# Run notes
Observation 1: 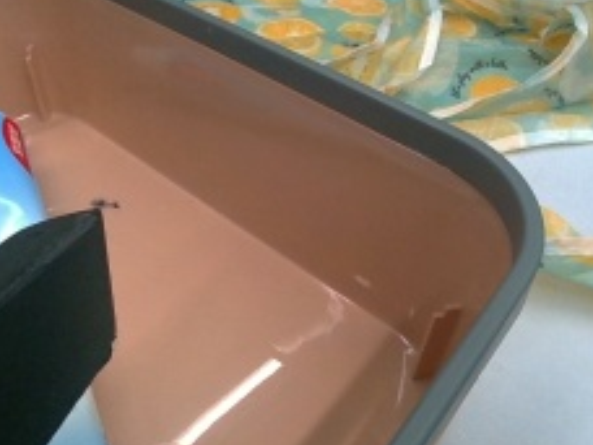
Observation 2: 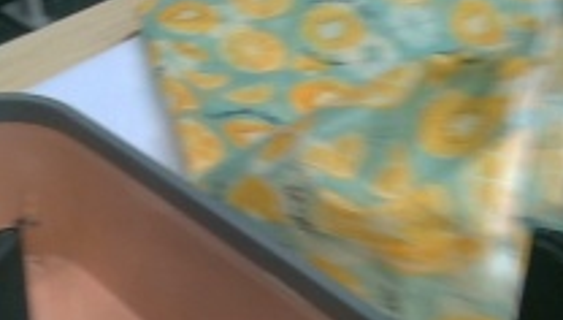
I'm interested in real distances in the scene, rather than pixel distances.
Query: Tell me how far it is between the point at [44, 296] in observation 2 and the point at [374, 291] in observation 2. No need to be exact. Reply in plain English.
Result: About 15 centimeters, straight-line.
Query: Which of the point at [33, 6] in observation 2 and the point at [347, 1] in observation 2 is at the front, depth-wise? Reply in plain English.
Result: It's the point at [347, 1] in observation 2.
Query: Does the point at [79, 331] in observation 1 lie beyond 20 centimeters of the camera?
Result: no
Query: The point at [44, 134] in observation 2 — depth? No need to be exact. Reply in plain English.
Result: Approximately 23 centimeters.
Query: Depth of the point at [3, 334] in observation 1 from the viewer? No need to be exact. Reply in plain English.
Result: Depth: 7 centimeters.
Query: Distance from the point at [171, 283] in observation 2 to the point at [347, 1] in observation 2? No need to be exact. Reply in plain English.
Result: It's about 32 centimeters.
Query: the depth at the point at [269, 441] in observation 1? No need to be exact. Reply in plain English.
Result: I'd estimate 19 centimeters.
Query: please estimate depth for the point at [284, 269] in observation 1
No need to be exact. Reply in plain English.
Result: Its depth is about 23 centimeters.
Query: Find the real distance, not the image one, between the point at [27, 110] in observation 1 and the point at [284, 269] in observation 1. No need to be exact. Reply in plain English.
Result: Somewhere around 16 centimeters.
